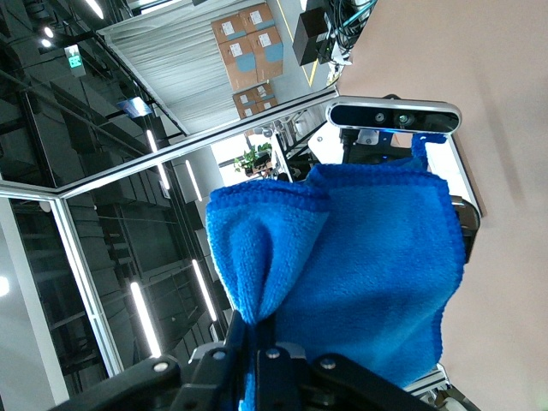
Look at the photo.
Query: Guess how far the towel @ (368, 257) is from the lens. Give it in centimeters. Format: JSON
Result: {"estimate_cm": 14.4}
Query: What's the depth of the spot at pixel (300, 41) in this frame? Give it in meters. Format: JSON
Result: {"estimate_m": 1.052}
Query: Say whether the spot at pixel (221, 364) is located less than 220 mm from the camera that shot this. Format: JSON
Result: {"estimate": true}
